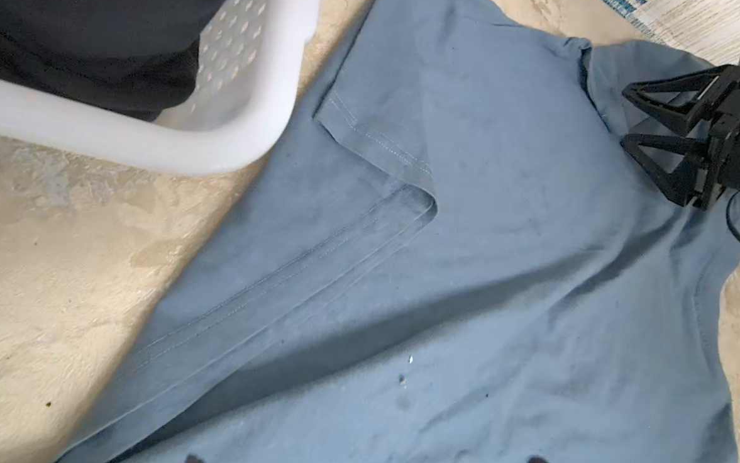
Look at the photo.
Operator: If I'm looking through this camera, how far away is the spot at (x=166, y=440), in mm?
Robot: ~202 mm
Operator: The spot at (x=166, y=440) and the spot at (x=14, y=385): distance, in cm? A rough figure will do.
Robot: ~7 cm
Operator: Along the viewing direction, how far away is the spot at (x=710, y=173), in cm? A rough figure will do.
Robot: ~37 cm
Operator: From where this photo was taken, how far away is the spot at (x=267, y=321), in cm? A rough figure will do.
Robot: ~24 cm
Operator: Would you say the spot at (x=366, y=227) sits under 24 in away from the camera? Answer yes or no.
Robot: yes
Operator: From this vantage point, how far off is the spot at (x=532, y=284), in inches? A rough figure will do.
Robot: ~14 in
